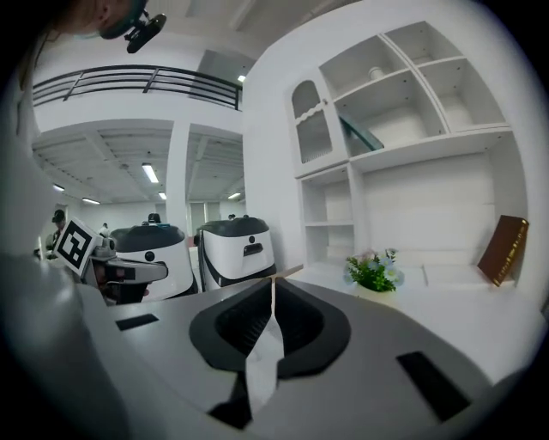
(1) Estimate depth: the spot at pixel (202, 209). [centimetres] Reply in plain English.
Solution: It's about 398.0 cm away.
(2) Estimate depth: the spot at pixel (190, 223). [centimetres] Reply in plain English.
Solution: It's about 371.9 cm away.
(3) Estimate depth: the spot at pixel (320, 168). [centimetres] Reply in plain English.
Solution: It's about 55.9 cm away.
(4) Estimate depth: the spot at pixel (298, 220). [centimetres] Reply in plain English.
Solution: It's about 102.3 cm away.
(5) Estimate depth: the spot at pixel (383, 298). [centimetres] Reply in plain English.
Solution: It's about 25.0 cm away.
